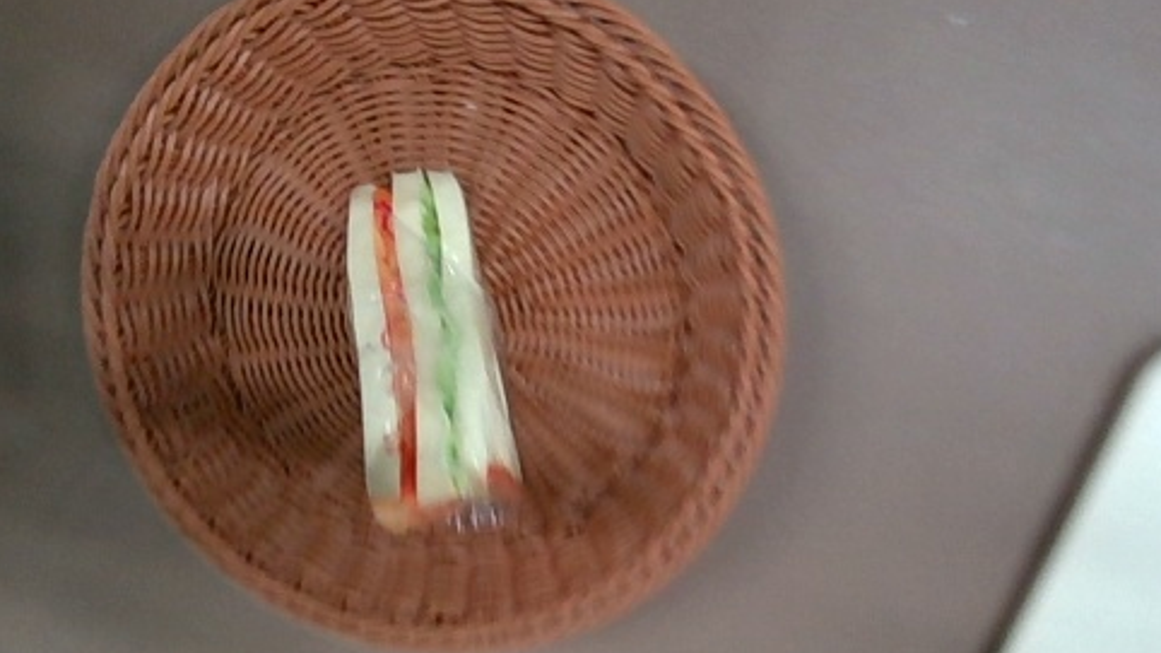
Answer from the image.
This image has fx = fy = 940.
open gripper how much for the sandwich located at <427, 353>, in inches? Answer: 2.0
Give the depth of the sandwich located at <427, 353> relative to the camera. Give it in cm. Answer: 35.2
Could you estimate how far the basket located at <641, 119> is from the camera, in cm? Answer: 37.6
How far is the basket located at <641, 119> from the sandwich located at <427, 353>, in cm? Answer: 12.8
